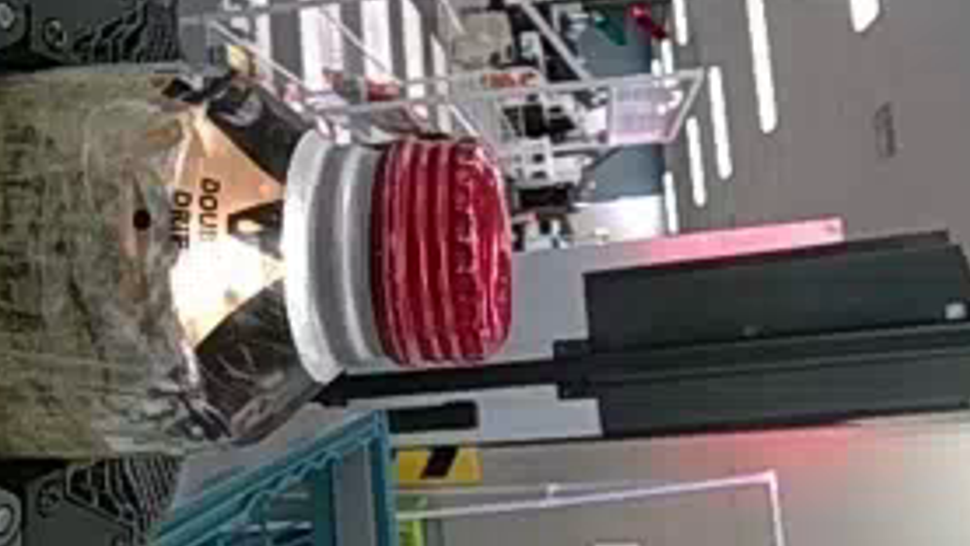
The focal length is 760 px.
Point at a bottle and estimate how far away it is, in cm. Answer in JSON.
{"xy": [131, 260], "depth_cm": 12.3}
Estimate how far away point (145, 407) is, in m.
0.131
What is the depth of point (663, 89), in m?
1.689
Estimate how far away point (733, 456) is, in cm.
211.5
